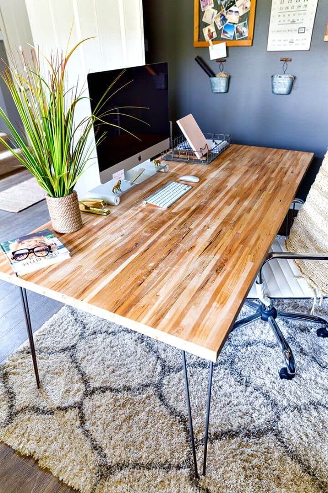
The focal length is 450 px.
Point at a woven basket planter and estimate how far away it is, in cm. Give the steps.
Location: (65, 213)
Edges: (59, 197), (72, 232)
Size in pixels = √((72 - 59)² + (232 - 197)²) = 37 px
True size ≈ 12.9 cm
Distance = focal length × true size / size in pixels = 450 × 12.9 / 37 = 156.9 cm
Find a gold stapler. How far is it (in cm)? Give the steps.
Location: (94, 207)
Edges: (79, 203), (109, 209)
Size in pixels = √((109 - 79)² + (209 - 203)²) = 31 px
True size ≈ 11.9 cm
Distance = focal length × true size / size in pixels = 450 × 11.9 / 31 = 172.7 cm
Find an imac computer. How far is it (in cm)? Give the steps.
Location: (129, 119)
Edges: (110, 202), (141, 65)
Size in pixels = √((141 - 110)² + (202 - 65)²) = 140 px
True size ≈ 58.2 cm
Distance = focal length × true size / size in pixels = 450 × 58.2 / 140 = 187.1 cm
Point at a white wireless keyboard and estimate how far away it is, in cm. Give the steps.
Location: (167, 194)
Edges: (142, 203), (189, 185)
Size in pixels = √((189 - 142)² + (203 - 185)²) = 50 px
True size ≈ 20.6 cm
Distance = focal length × true size / size in pixels = 450 × 20.6 / 50 = 185.4 cm
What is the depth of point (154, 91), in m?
2.028
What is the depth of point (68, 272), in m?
1.407
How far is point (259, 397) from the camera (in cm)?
170.6
